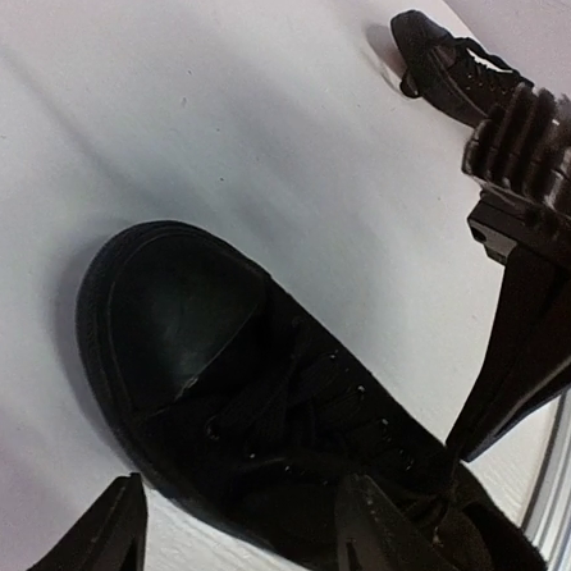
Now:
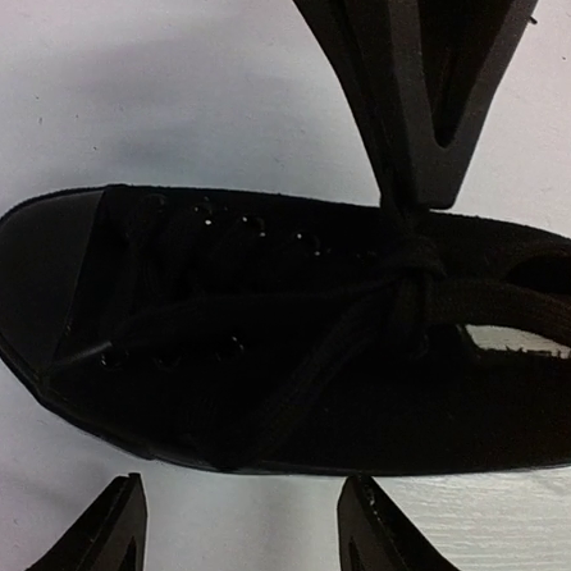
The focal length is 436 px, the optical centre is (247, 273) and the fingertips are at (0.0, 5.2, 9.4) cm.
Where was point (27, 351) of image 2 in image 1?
[136, 379]
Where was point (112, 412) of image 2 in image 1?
[185, 465]
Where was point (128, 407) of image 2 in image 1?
[201, 468]
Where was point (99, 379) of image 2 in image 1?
[191, 436]
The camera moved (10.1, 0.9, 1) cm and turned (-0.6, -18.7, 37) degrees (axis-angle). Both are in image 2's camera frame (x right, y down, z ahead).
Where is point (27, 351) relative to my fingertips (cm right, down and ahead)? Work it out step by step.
Same point in image 1: (136, 379)
Lens distortion: large, but it has little effect on this depth
Corrected for the turn = (136, 379) rotated by (0.6, 18.7, -37) degrees = (355, 375)
Disparity in x = 355 − 27 = 328 px
Pixels from centre = 355 − 247 = 108 px
Depth = (focal length × move right − pixels from centre × move ahead) ÷ disparity = (436 × 10.1 − 108 × 1) ÷ 328 = (4403.6 − 108) ÷ 328 = 4295.6 ÷ 328 = 13.1 cm
Right of the camera ≈ -7.3 cm
Down from the camera ≈ 2.6 cm
From the fingertips = (right, down, depth) − fingertips = (-7.3, 2.6, 13.1) − (0.0, 5.2, 9.4) = (-7.3, -2.6, 3.7) cm
Would closing now pinch that exact spot? no
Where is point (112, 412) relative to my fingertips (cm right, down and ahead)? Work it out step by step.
Same point in image 1: (185, 465)
Lens distortion: large, but it has little effect on this depth
Corrected for the turn = (185, 465) rotated by (0.6, 18.7, -37) degrees = (453, 422)
Disparity in x = 453 − 112 = 341 px
Pixels from centre = 453 − 247 = 206 px
Depth = (focal length × move right − pixels from centre × move ahead) ÷ disparity = (436 × 10.1 − 206 × 1) ÷ 341 = (4403.6 − 206) ÷ 341 = 4197.6 ÷ 341 = 12.3 cm
Right of the camera ≈ -4.1 cm
Down from the camera ≈ 4.2 cm
From the fingertips = (right, down, depth) − fingertips = (-4.1, 4.2, 12.3) − (0.0, 5.2, 9.4) = (-4.1, -1.0, 2.9) cm
Would closing now pinch that exact spot? no
